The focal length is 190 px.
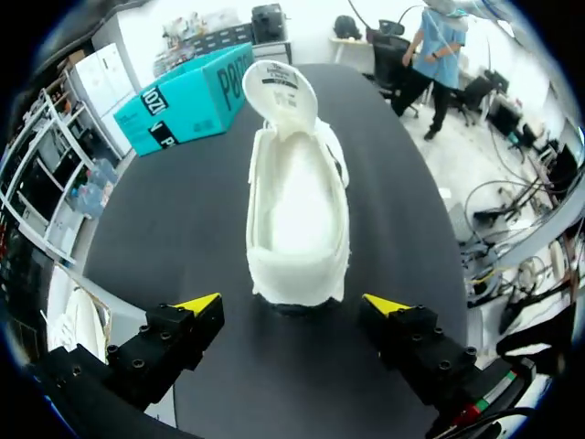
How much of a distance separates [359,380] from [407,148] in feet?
1.20

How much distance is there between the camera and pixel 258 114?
15.04 inches

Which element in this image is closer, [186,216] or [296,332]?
[296,332]

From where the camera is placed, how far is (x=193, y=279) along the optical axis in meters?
0.21

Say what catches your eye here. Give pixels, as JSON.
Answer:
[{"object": "empty shoe", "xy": [298, 206]}]

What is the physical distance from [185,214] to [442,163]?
1.93m

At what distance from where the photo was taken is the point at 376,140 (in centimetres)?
30.4

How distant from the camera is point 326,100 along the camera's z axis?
397 mm

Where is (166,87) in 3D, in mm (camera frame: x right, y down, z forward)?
(-242, -262, 235)

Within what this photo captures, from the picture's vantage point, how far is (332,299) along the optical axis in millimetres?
186

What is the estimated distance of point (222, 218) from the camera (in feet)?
0.81

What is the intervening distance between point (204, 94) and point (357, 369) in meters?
0.47

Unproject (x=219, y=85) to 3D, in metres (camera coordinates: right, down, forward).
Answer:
(-0.151, -0.284, 0.296)

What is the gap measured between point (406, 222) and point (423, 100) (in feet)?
9.74

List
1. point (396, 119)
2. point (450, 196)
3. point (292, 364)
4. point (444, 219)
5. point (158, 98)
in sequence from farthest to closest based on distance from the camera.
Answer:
1. point (450, 196)
2. point (396, 119)
3. point (158, 98)
4. point (444, 219)
5. point (292, 364)

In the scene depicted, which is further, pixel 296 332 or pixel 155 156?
pixel 155 156

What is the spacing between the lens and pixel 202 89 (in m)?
0.26

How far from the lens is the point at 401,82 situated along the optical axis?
1302mm
